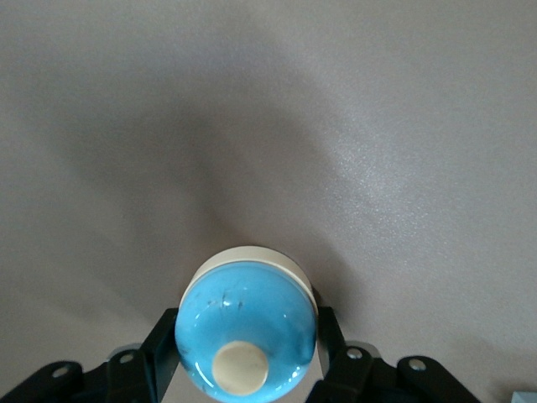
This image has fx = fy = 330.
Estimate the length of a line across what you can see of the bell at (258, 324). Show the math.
Real size ≈ 5.6 cm
Edge pixels: (175, 324), (316, 324)
Apparent size = 316 - 175 = 141 px
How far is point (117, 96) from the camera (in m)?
0.135
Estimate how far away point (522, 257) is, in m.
0.145
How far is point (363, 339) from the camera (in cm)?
15.5
